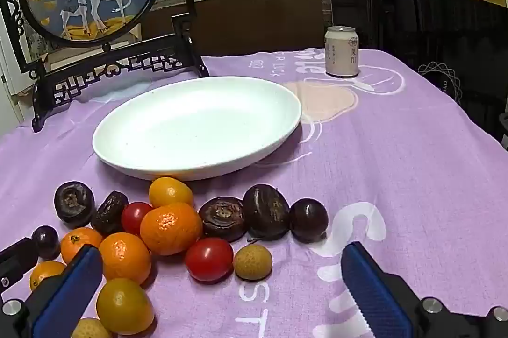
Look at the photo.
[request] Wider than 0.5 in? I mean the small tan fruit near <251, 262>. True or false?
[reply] True
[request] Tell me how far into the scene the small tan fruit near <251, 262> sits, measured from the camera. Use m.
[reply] 0.176 m or so.
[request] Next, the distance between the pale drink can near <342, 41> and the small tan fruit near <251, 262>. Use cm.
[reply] Looks like 43.6 cm.
